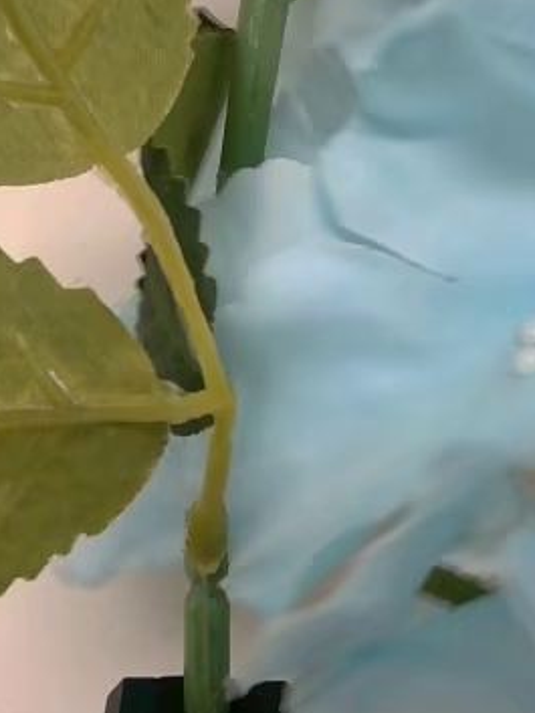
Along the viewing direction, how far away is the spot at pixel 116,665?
14.4 centimetres
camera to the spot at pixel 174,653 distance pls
14.6 centimetres
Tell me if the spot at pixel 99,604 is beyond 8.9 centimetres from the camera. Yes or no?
Yes
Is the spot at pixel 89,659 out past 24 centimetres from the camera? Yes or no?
No
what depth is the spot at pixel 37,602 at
14.3 centimetres
